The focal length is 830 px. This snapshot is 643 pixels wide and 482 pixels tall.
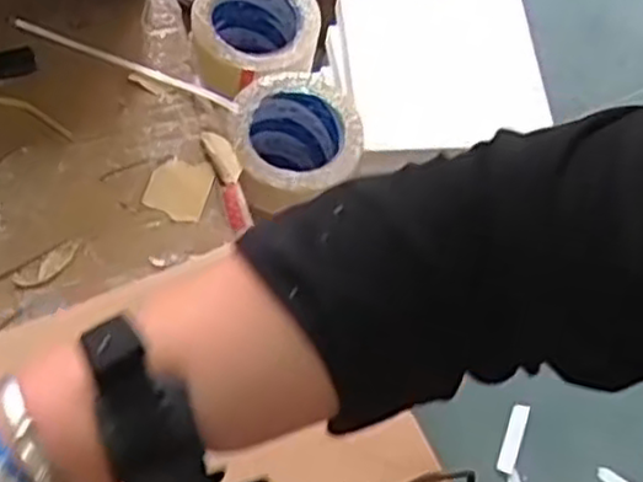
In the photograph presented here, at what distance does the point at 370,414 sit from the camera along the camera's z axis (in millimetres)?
370

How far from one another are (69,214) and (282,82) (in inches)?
8.49

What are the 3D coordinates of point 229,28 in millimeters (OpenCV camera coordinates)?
(-87, -202, 774)

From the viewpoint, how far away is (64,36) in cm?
62.5

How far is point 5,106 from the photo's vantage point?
597 mm

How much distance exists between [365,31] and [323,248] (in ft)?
1.854

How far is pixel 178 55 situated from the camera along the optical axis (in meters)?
0.652

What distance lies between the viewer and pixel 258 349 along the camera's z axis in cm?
31.8

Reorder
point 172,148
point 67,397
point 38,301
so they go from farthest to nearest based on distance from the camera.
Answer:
1. point 172,148
2. point 38,301
3. point 67,397

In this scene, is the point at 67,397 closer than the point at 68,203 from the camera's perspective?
Yes

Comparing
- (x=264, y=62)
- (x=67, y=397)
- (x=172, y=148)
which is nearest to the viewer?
(x=67, y=397)

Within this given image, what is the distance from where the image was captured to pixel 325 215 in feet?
1.078

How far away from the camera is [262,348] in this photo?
31.8cm

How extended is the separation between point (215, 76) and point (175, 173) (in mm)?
122

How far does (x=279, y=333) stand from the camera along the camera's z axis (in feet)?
1.034

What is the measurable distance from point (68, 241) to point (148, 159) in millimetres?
90

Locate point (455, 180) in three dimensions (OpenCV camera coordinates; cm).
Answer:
(5.3, -2.5, 33.8)

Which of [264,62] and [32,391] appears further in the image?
[264,62]

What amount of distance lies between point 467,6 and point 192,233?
38.9cm

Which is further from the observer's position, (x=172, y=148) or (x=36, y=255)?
(x=172, y=148)

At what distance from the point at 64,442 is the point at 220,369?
64 mm

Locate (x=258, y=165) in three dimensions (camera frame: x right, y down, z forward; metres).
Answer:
(-0.049, -0.059, 0.647)

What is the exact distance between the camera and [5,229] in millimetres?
558
